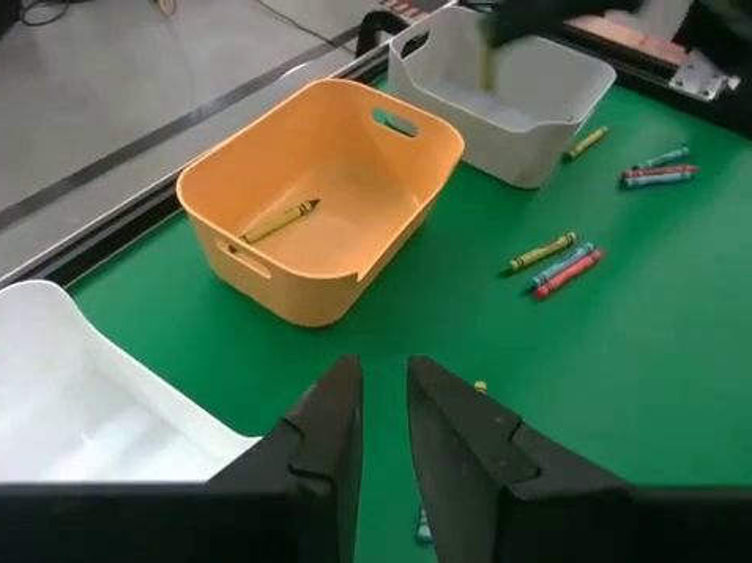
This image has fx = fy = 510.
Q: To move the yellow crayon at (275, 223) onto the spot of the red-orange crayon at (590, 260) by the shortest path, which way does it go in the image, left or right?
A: right
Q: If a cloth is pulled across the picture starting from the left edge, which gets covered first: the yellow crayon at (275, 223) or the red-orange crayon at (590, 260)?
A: the yellow crayon
